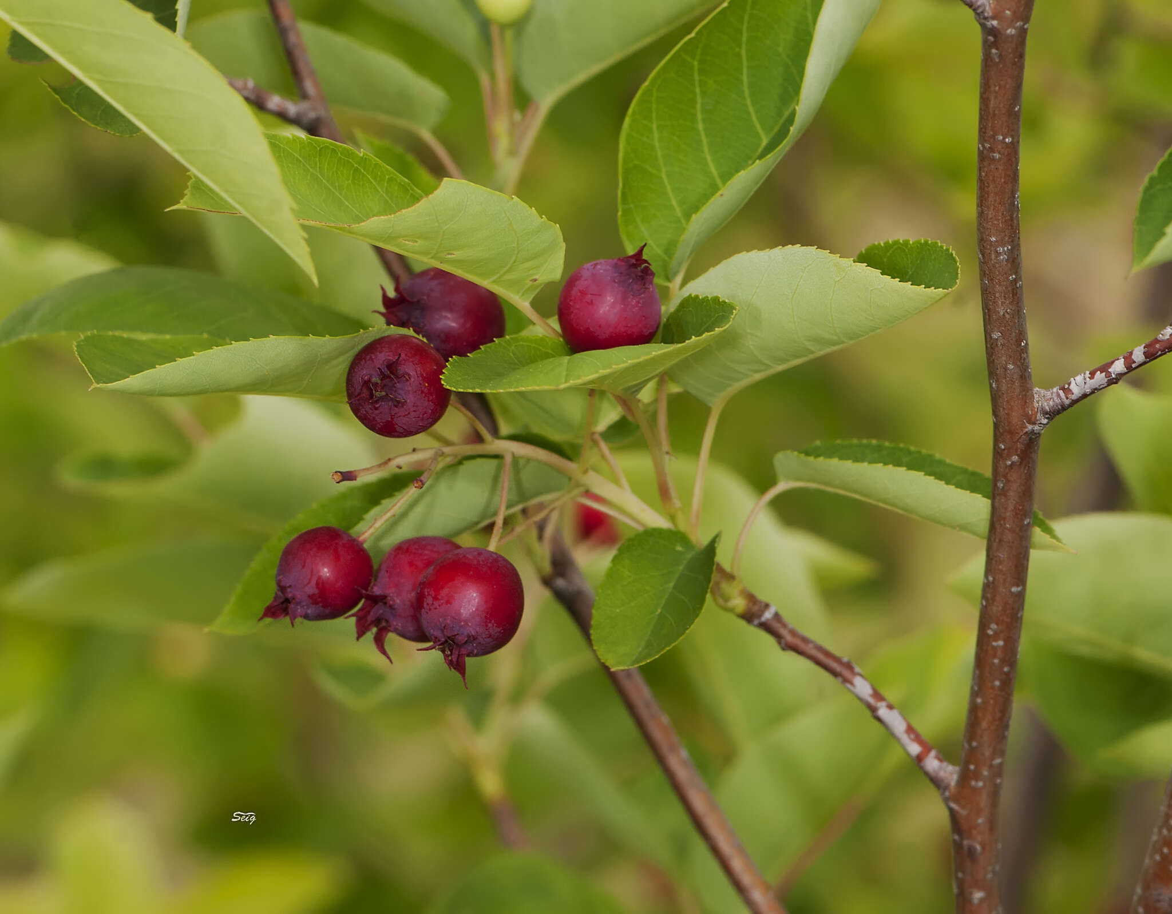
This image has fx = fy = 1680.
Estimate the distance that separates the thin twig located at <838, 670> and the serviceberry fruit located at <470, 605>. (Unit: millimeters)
37 mm.
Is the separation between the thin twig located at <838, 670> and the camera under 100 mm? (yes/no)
No.
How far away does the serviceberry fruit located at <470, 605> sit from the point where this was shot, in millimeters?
153 mm.
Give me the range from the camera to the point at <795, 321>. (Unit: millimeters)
150 mm.
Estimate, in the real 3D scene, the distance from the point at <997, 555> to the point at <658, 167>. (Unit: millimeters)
50 mm.
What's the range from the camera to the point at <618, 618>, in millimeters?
157 mm.
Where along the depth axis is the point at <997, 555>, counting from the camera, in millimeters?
148 mm.
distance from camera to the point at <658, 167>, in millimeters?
163 mm.
